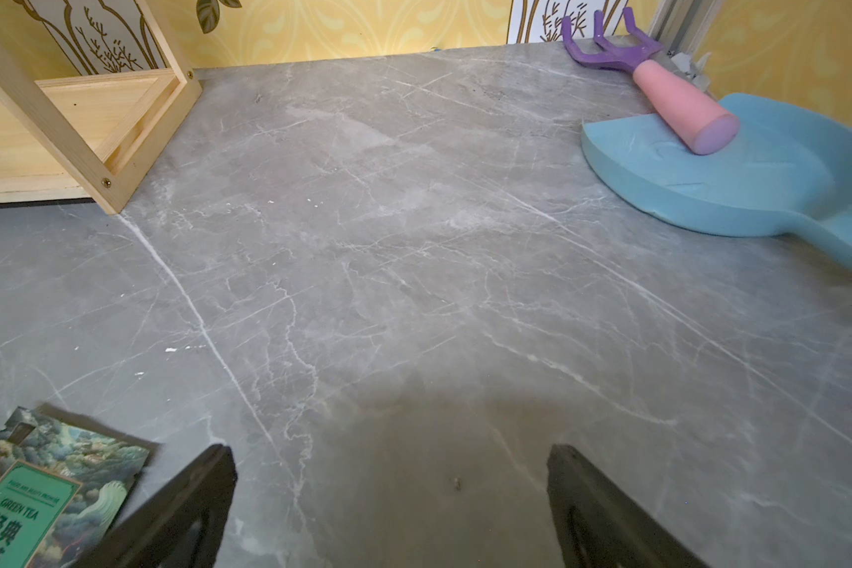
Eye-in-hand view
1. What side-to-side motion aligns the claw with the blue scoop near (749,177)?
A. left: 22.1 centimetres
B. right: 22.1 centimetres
B
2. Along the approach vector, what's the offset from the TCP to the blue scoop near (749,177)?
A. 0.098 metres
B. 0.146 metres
B
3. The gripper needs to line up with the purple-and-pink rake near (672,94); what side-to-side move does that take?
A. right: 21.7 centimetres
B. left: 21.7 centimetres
A
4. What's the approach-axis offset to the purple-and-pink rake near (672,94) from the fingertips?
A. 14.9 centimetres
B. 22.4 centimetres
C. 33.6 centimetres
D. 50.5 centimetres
B
